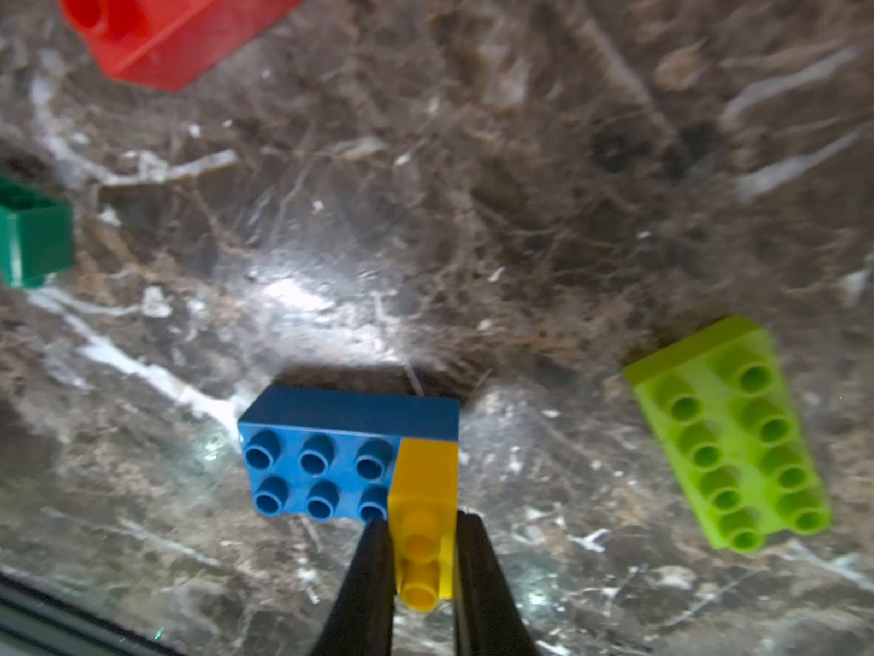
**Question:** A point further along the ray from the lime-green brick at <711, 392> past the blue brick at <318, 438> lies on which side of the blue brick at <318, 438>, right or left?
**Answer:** left

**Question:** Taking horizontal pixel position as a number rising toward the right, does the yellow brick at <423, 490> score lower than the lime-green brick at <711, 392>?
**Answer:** yes

